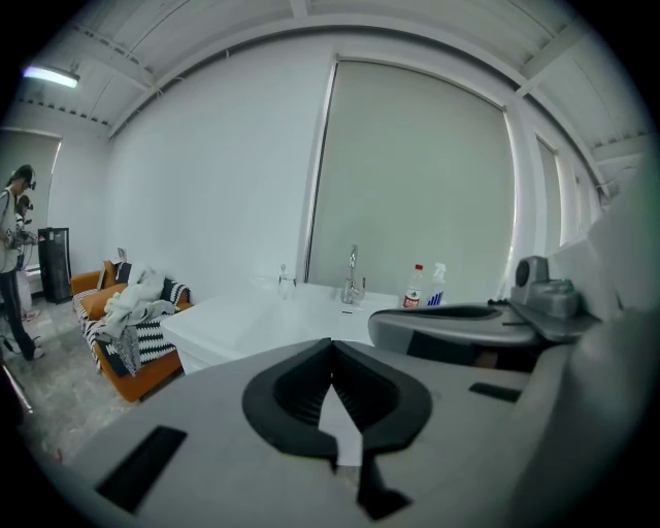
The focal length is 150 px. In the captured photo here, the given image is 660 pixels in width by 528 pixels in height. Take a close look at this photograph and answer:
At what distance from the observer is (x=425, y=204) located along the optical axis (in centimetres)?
79.9

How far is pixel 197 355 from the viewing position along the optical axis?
0.29 metres

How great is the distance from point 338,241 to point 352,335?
0.53 meters

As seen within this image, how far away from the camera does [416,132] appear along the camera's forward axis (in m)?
0.74

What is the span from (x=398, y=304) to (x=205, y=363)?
743mm

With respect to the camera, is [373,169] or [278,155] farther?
[373,169]

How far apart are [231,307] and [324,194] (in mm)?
732

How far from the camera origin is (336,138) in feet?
2.60

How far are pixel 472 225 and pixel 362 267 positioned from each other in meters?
0.79

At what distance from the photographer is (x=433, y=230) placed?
815mm

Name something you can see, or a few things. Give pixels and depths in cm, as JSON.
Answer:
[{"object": "cup", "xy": [285, 278], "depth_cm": 64.8}]

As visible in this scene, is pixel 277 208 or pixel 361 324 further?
pixel 277 208

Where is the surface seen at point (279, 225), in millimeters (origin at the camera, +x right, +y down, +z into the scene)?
(-243, -187, 721)

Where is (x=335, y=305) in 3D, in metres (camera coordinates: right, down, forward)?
(0.023, 0.181, 0.658)

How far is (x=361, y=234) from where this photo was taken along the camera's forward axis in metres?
0.86

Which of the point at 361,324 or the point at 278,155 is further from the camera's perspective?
the point at 278,155

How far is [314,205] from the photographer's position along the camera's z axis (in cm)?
85.4

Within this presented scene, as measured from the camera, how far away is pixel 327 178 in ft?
2.73
